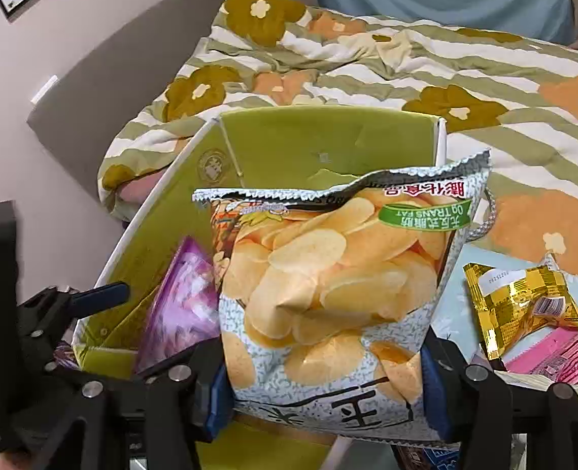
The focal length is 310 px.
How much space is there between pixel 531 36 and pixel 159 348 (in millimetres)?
1580

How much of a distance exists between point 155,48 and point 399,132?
1186 mm

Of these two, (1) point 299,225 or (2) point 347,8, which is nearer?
(1) point 299,225

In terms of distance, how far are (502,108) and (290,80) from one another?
63.2cm

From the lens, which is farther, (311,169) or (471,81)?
(471,81)

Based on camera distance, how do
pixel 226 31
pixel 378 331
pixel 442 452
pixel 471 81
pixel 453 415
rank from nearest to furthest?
pixel 453 415
pixel 378 331
pixel 442 452
pixel 471 81
pixel 226 31

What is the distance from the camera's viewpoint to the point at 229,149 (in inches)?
14.10

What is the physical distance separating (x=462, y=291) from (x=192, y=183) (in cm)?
29.9

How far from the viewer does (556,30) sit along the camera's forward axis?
0.70m

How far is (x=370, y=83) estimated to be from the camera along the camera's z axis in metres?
0.77

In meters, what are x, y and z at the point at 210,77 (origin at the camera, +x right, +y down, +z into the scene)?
(-0.278, -0.527, 0.936)

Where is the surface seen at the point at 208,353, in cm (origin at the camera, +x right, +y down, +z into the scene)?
(-2.5, 3.6, 8.8)

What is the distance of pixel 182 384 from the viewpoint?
0.07 meters

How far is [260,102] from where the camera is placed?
774mm

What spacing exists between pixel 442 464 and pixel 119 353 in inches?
11.86

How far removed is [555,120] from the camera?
0.48 m

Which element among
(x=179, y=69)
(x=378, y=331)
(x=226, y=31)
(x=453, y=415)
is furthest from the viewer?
(x=179, y=69)

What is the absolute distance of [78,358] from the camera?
0.22 meters

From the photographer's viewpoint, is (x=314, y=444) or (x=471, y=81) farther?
(x=471, y=81)

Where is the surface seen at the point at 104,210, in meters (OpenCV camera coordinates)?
(-0.772, -0.097, 1.130)

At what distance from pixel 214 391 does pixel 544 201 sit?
1.997ft

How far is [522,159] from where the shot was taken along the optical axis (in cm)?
48.0

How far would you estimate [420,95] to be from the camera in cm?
66.8
